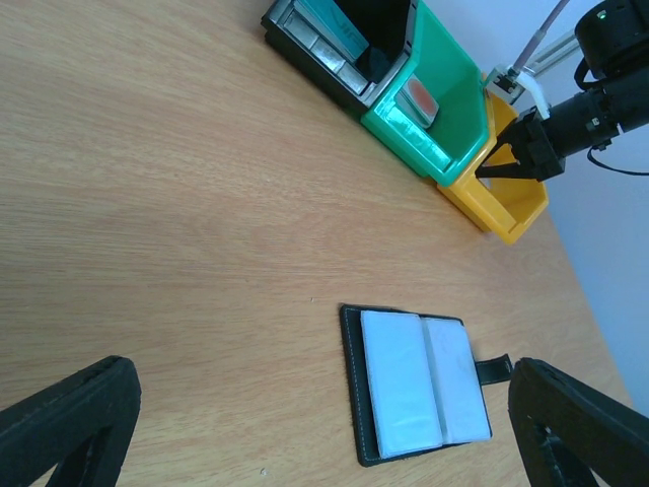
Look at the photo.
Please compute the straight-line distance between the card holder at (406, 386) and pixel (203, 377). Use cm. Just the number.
15
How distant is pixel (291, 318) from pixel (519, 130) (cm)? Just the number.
34
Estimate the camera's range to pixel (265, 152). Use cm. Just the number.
30
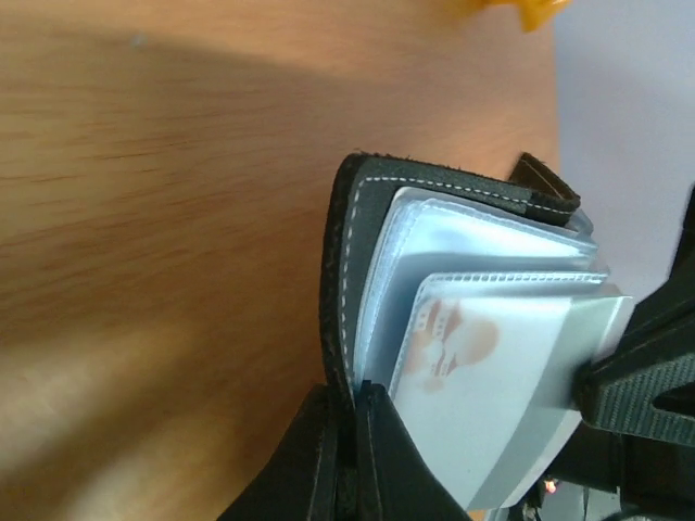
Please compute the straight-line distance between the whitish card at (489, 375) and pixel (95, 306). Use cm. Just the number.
9
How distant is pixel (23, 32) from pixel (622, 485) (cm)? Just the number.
45
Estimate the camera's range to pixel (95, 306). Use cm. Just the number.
9
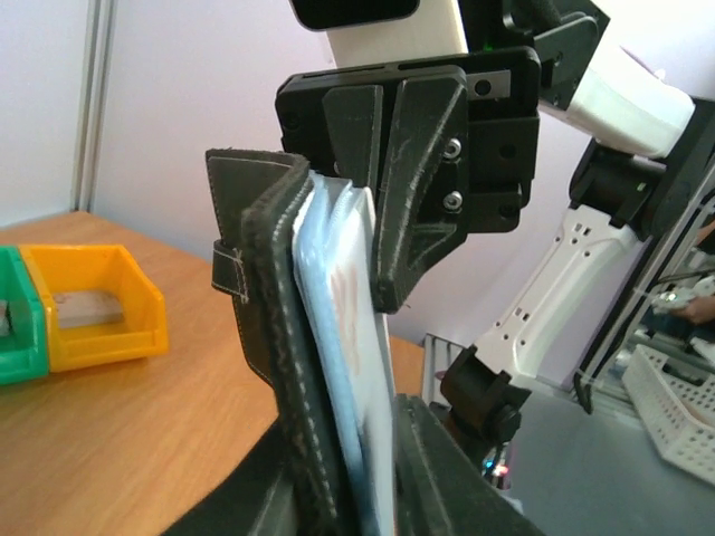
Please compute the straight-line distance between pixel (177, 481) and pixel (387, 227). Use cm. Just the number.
39
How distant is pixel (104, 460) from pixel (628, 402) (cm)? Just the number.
87
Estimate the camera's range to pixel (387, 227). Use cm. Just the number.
12
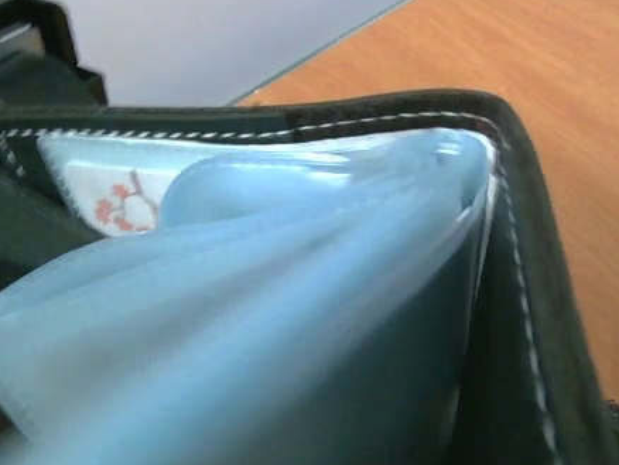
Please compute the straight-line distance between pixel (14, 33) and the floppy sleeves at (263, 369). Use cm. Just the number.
12
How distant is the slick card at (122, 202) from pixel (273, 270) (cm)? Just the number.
4
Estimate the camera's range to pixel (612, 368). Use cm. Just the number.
34
